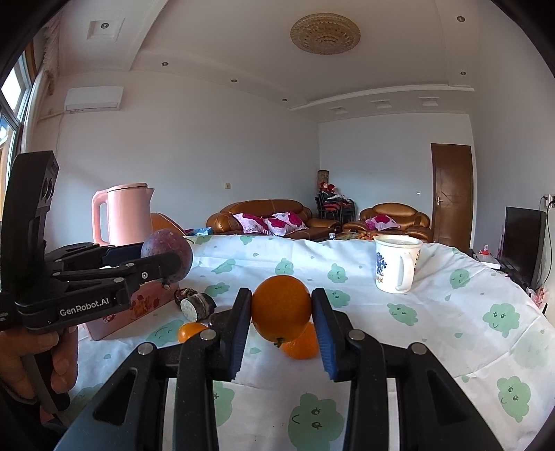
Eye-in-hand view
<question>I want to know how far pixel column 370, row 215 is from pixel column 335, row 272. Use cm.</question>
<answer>Just about 364.9 centimeters.</answer>
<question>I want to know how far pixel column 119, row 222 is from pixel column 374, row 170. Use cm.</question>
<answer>Just about 447.7 centimeters.</answer>
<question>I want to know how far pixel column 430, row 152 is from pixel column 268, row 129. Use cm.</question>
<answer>Just about 317.1 centimeters.</answer>
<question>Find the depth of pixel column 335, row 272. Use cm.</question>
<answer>That's 46.4 centimeters.</answer>
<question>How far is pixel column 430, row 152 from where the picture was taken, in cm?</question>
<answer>312.6 centimeters or so.</answer>
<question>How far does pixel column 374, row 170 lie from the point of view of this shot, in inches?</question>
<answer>Depth: 156.0 inches.</answer>
